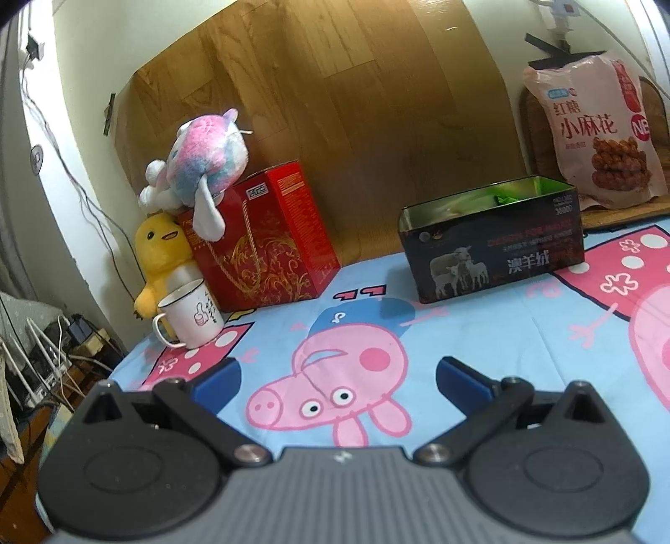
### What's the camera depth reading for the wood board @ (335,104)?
17.9 in.

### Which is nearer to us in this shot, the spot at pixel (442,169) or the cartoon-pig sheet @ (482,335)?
The cartoon-pig sheet @ (482,335).

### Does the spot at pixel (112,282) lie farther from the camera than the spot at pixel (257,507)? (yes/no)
Yes.

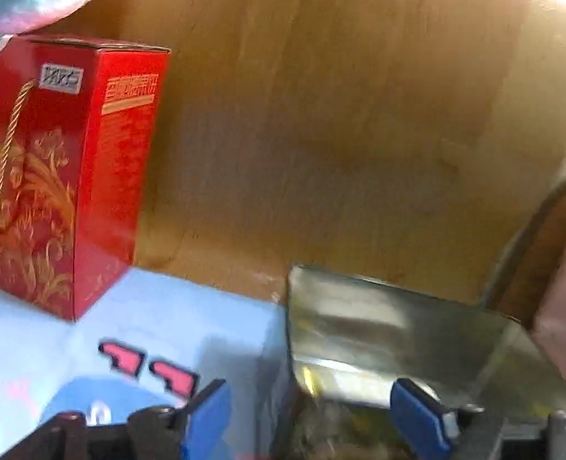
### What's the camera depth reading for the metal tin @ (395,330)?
9.2 in.

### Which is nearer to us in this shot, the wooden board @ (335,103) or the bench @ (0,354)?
The bench.

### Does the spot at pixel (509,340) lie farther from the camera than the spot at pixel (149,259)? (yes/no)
No.

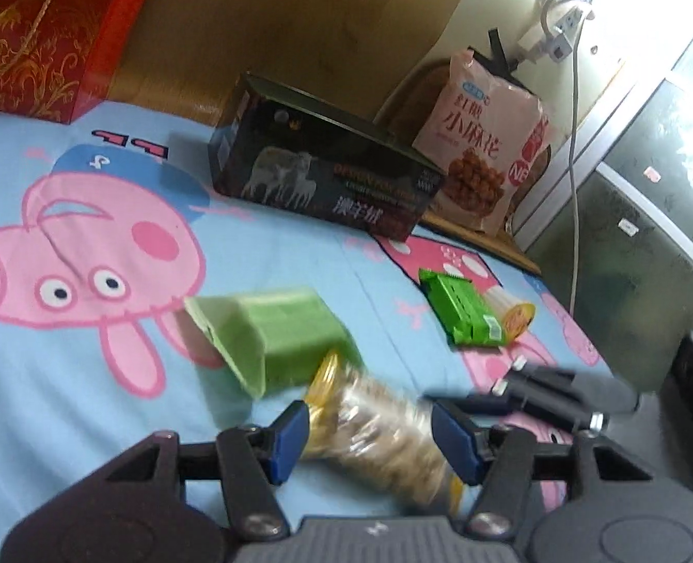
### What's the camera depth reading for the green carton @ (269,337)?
6.4 in.

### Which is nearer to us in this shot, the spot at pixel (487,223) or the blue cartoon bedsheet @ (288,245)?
The blue cartoon bedsheet @ (288,245).

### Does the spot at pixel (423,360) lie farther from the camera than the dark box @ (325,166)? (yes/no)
No.

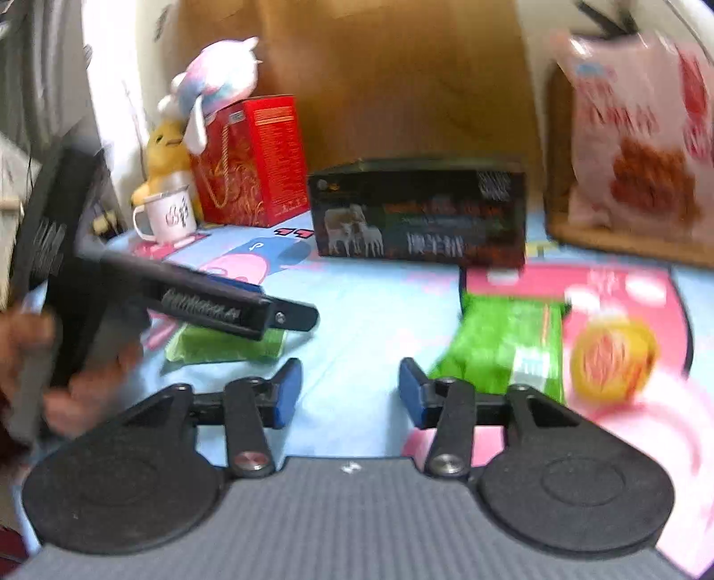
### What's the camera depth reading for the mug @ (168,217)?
19.0 in.

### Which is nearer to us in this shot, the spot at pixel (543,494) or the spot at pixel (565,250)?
The spot at pixel (543,494).

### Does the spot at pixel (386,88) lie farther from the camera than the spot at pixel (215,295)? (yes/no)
Yes.

